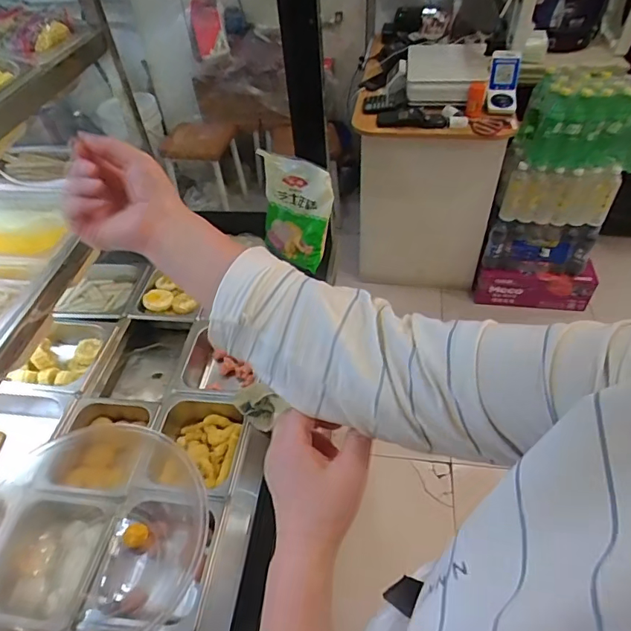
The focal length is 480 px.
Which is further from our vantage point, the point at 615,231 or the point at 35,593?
the point at 615,231

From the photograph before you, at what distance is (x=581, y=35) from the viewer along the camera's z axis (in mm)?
1701

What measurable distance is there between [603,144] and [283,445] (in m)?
1.487

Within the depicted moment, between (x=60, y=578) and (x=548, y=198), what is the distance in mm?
1616

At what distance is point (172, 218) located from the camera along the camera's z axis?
387mm

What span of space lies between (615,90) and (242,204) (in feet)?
5.982

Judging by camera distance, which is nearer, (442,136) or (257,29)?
(442,136)

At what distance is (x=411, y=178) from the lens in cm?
160.1

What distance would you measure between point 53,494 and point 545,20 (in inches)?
74.14

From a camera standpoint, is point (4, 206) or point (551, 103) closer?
point (4, 206)

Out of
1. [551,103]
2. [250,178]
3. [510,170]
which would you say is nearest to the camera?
[551,103]

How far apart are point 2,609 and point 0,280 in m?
0.459

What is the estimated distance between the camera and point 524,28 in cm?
136.9

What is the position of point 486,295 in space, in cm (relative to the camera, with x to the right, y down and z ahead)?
(66.8, -8.0, 186.5)

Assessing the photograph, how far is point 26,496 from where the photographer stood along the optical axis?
2.313ft

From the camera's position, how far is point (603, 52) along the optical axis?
1.621m

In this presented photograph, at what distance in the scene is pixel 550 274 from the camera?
1.761 m

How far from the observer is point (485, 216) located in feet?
5.482

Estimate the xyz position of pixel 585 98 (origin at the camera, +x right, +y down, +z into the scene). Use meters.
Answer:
(0.768, -0.616, 1.353)

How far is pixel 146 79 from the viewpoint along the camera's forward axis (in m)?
2.276

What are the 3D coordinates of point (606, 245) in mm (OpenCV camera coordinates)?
(1317, -315, 2160)

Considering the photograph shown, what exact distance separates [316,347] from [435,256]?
1587 mm

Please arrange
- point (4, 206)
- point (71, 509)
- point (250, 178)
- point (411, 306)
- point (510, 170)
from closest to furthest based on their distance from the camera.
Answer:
point (71, 509)
point (4, 206)
point (510, 170)
point (411, 306)
point (250, 178)
